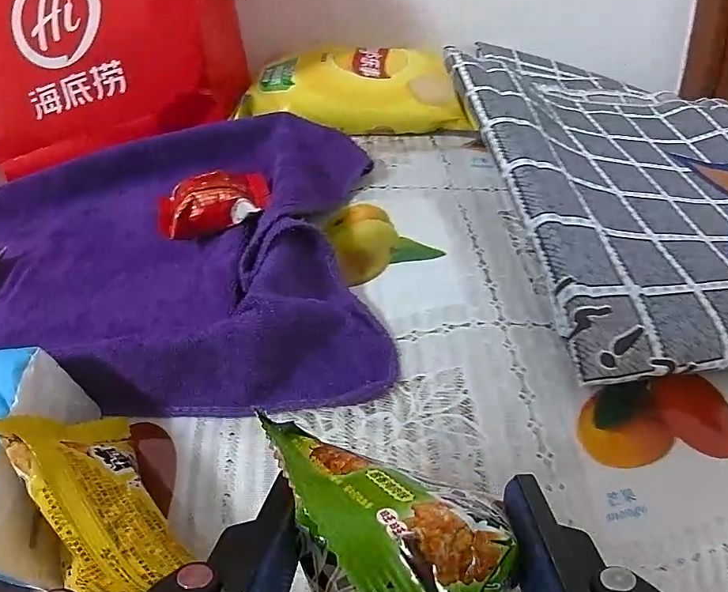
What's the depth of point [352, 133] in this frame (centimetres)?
Approx. 35.5 centimetres
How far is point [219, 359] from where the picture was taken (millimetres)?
Approx. 181 millimetres
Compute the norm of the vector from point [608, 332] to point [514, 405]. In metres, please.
Approx. 0.048 metres
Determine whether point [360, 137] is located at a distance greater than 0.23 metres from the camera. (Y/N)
Y
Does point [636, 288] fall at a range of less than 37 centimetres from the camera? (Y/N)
Y
